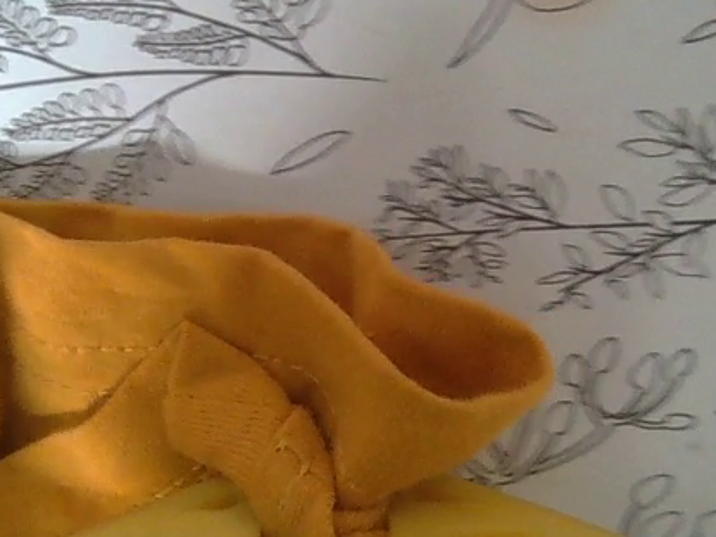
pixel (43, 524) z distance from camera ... 8.8 cm
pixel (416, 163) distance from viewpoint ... 8.7 cm
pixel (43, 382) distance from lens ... 8.8 cm
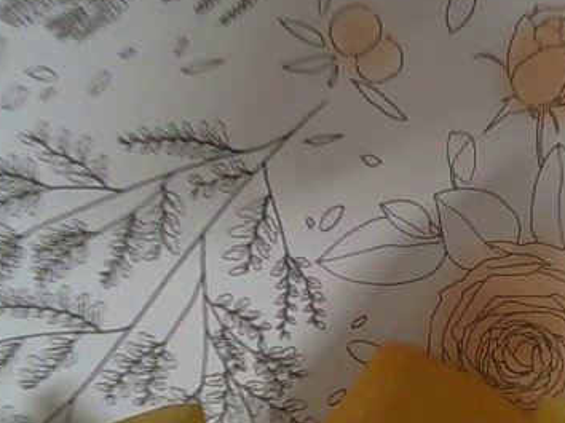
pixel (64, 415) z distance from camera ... 14.7 cm
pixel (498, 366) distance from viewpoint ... 11.9 cm
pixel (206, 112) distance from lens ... 13.4 cm
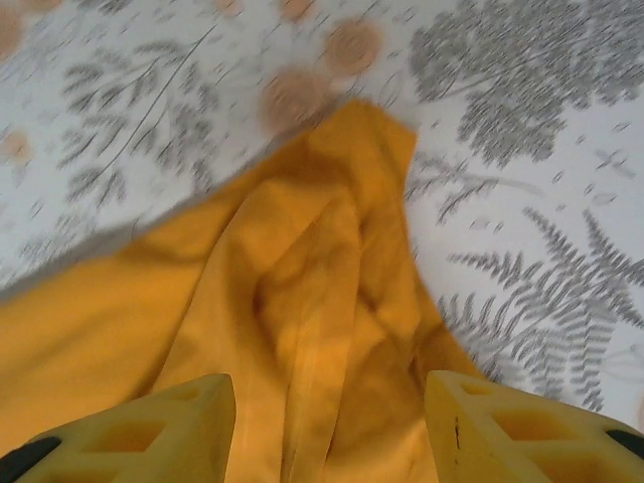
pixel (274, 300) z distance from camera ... 17.2 cm
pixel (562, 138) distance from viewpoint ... 19.0 cm
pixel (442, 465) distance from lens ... 8.4 cm
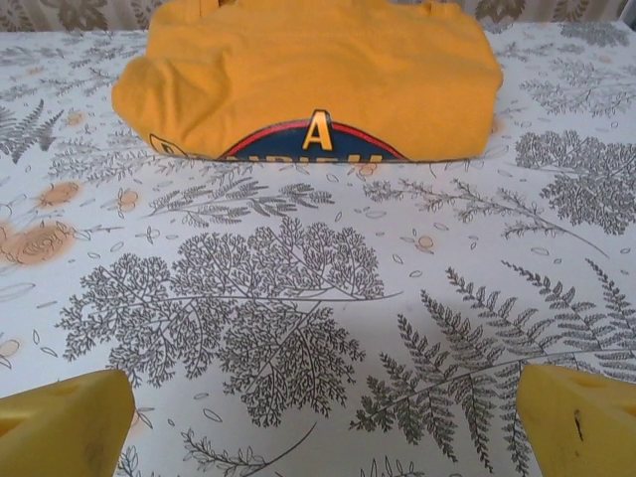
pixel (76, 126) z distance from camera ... 27.9 cm
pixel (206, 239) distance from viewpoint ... 21.1 cm
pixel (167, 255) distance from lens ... 20.4 cm
